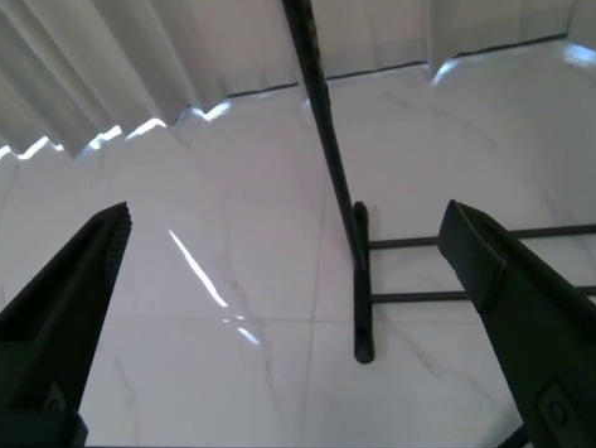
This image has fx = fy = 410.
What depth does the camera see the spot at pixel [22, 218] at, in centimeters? Looks like 139.2 centimeters.
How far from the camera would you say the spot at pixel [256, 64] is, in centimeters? Estimated at 139.6 centimeters.
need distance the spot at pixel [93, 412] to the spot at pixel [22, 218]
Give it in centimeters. Around 86.1 centimeters, point to point.
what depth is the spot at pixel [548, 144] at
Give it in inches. 42.0 inches or so.
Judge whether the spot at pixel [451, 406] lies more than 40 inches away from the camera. no
